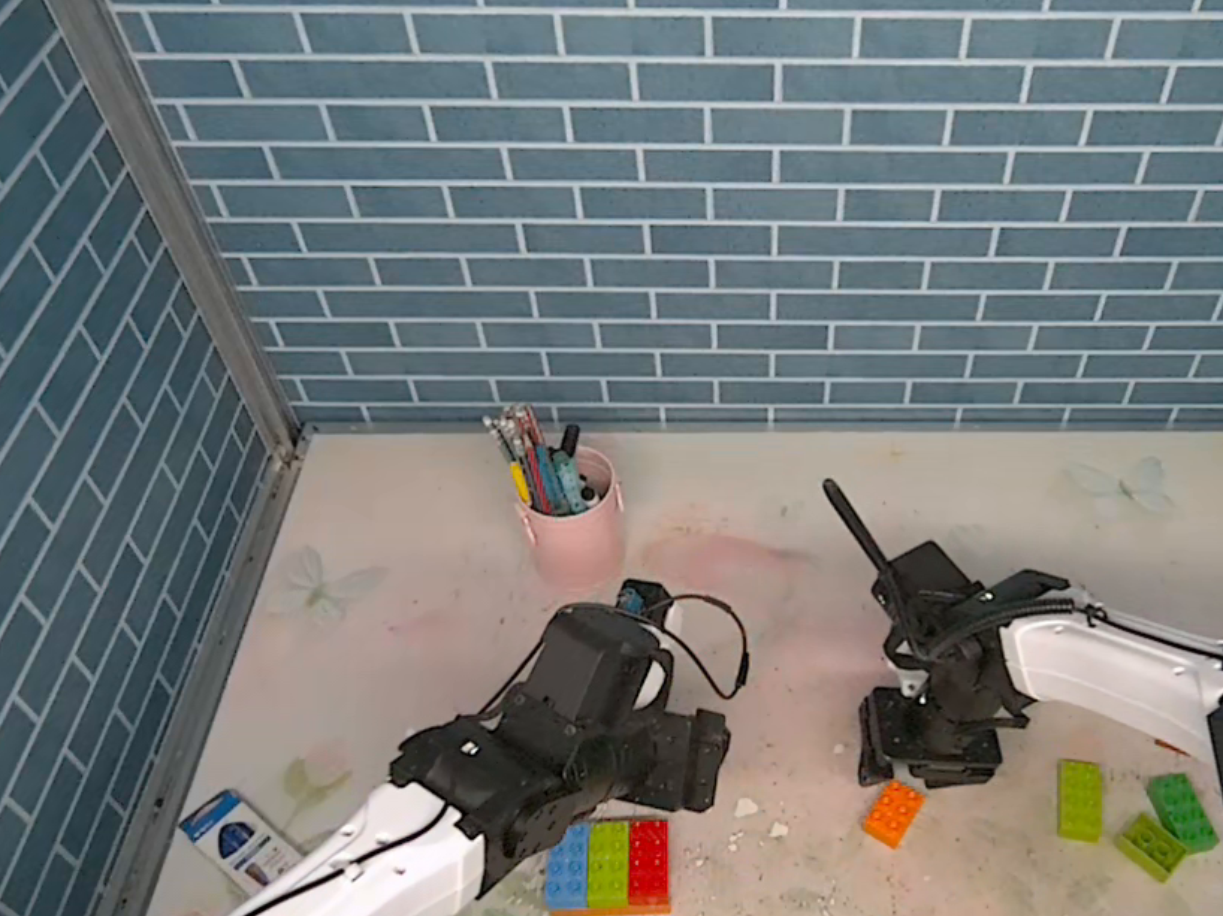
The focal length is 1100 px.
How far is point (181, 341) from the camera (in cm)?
107.9
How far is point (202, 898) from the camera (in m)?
0.900
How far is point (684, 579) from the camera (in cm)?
111.2
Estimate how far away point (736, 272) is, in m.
1.111
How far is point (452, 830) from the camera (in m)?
0.541
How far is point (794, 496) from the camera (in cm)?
118.0
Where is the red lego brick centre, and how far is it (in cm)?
(654, 868), 87.5 cm
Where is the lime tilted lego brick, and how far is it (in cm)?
(1146, 842), 91.0 cm
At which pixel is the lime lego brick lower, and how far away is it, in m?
(1080, 783), 0.951 m
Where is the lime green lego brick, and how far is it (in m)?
(609, 846), 0.885 m
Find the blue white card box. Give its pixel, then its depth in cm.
(248, 850), 90.6 cm
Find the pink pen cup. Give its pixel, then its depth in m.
(579, 550), 1.064 m
